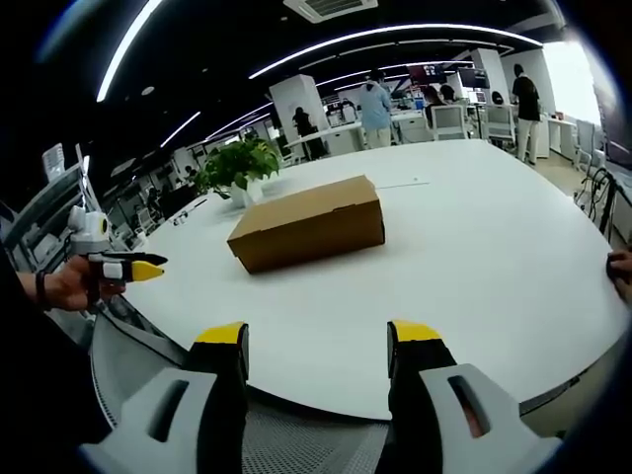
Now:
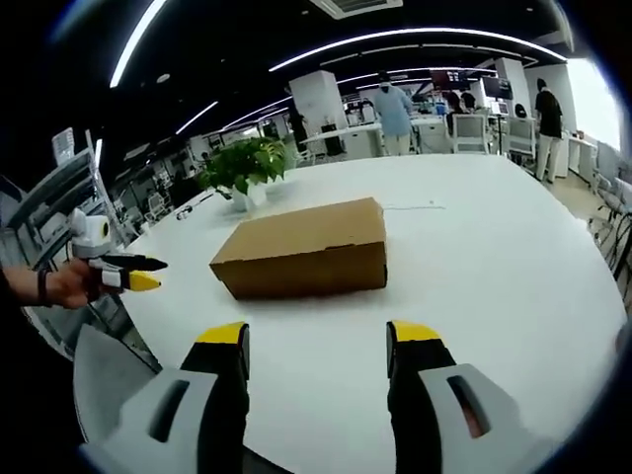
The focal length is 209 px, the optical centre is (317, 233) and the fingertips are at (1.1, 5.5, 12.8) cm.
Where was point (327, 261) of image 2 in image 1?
[331, 224]
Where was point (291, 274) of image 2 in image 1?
[302, 238]
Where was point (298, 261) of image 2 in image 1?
[307, 227]
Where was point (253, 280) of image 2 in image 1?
[266, 251]
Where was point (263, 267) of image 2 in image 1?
[274, 238]
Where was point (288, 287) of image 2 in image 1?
[299, 253]
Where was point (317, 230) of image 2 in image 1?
[321, 200]
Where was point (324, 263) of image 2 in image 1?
[328, 226]
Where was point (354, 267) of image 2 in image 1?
[354, 227]
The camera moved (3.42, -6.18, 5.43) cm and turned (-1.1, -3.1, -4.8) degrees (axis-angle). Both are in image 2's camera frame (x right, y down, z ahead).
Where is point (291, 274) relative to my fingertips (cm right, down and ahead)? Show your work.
Same point in image 1: (302, 238)
Lens distortion: small
Without the rotation = (302, 238) rotated by (1.1, 3.1, 4.8) degrees = (313, 233)
Shift in y = 233 − 274 = -41 px
Pixels from centre = 233 − 233 = 0 px
Depth = (focal length × move down − pixels from centre × move ahead) / shift = (209 × (-6.18) − 0 × 5.43) / (-41) = (-1291.62 − 0) / (-41) = -1291.62 / (-41) = 31.5 cm
Right of the camera = (x − centre x) × depth / focal length = (291 − 317) × 31.5 / 209 = -3.9 cm
Down from the camera = (y − centre y) × depth / focal length = (274 − 233) × 31.5 / 209 = 6.2 cm
From the fingertips = (right, down, depth) − fingertips = (-3.9, 6.2, 31.5) − (1.1, 5.5, 12.8) = (-5.0, 0.7, 18.7) cm
If I closed now, would that point be between the fingertips? no
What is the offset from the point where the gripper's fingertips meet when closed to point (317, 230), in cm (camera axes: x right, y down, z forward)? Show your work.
Same point in image 1: (321, 200)
Lens distortion: small
Without the rotation = (321, 200) rotated by (1.1, 3.1, 4.8) degrees = (335, 197)
Shift in y = 197 − 230 = -33 px
Pixels from centre = 197 − 233 = -36 px
Depth = (focal length × move down − pixels from centre × move ahead) / shift = (209 × (-6.18) − (-36) × 5.43) / (-33) = (-1291.62 − (-195.48)) / (-33) = -1096.14 / (-33) = 33.2 cm
Right of the camera = (x − centre x) × depth / focal length = (317 − 317) × 33.2 / 209 = 0.0 cm
Down from the camera = (y − centre y) × depth / focal length = (230 − 233) × 33.2 / 209 = -0.5 cm
From the fingertips = (right, down, depth) − fingertips = (0.0, -0.5, 33.2) − (1.1, 5.5, 12.8) = (-1.1, -6.0, 20.4) cm
If I closed now, would that point be between the fingertips? no
